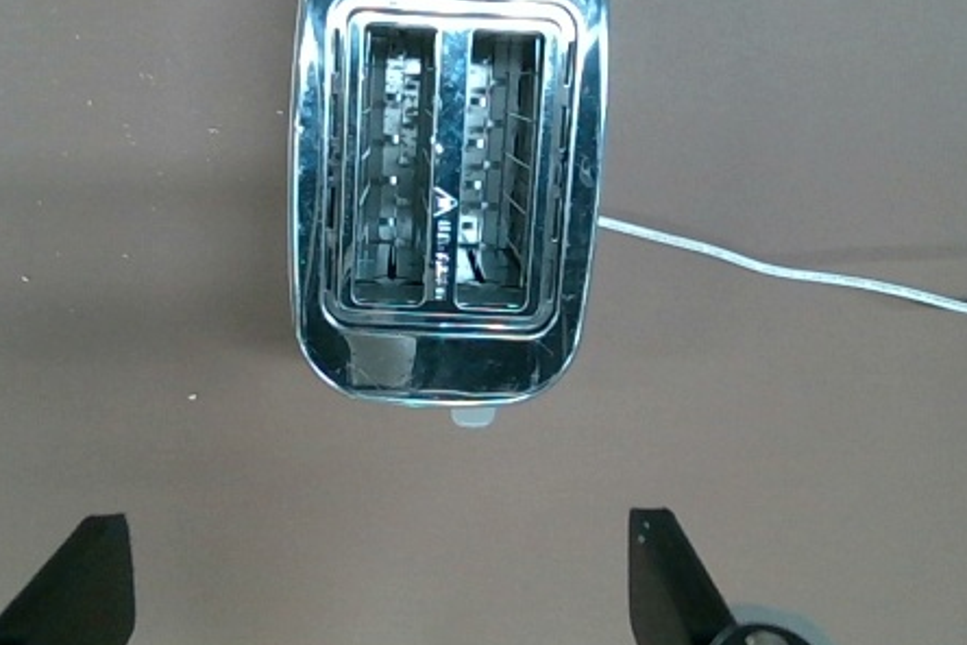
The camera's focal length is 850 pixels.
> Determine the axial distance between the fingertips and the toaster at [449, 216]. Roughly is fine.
26 cm
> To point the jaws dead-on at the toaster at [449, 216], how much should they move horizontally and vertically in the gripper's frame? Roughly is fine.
Right by 2 cm, up by 3 cm
